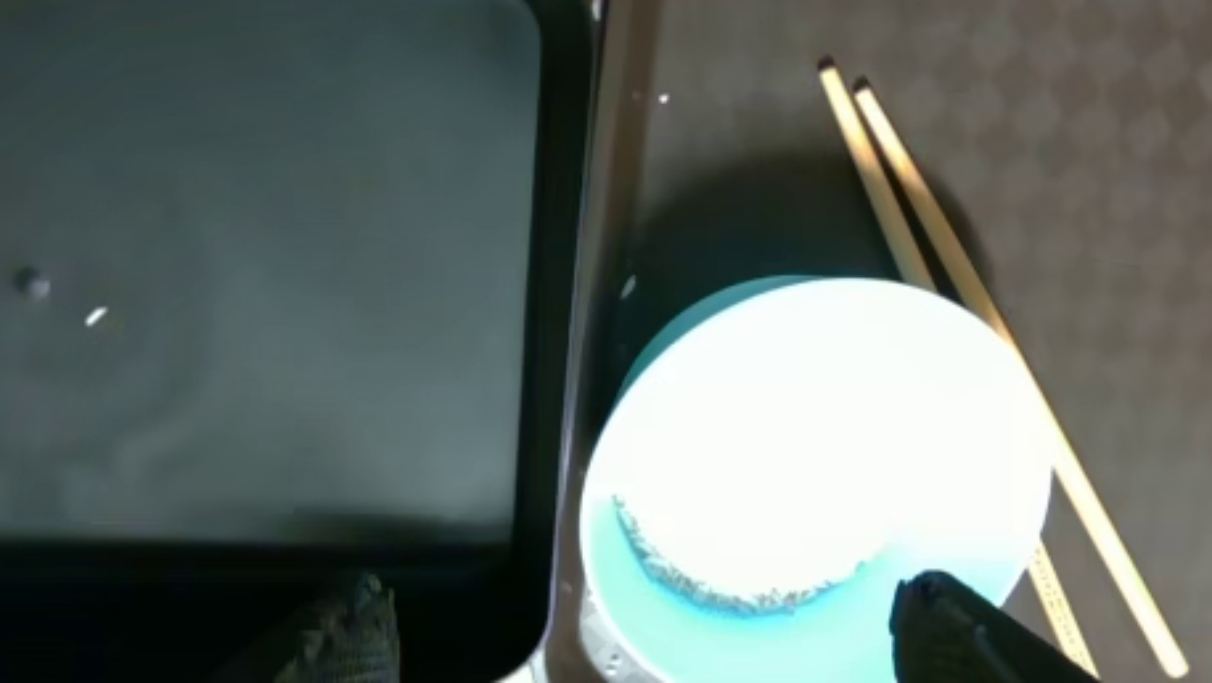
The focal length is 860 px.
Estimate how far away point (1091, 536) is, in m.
0.283
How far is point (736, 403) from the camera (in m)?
0.247
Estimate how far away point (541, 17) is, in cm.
21.2
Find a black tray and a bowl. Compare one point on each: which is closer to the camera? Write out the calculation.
Black tray: pixel (218, 101), depth ≈ 20.7 cm
Bowl: pixel (834, 387), depth ≈ 24.8 cm
Depths: 20.7 < 24.8
Answer: black tray
